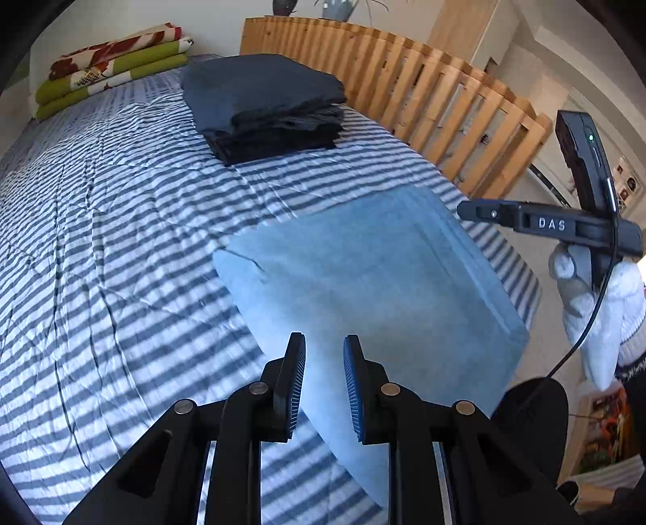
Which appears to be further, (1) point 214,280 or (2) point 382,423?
(1) point 214,280

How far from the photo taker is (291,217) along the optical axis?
0.979ft

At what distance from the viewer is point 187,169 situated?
304 millimetres

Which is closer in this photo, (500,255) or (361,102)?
(500,255)

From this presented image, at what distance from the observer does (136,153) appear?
0.308 m

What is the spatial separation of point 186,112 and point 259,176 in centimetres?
32.6

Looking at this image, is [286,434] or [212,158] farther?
[212,158]

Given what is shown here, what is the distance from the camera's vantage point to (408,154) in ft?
1.627

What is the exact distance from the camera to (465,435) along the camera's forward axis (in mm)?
49

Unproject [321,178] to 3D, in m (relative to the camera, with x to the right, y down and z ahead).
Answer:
(-0.002, -0.142, 0.360)

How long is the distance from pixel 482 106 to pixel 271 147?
0.462 meters

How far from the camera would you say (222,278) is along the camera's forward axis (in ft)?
0.749

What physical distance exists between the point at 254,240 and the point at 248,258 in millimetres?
22

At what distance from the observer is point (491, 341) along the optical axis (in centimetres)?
23.5

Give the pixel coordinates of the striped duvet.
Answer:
[101, 242]

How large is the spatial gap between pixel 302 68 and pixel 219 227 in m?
0.361

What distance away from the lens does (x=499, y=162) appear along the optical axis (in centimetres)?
40.5

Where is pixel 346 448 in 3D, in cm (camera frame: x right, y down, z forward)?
(1.9, 14.2, 16.3)
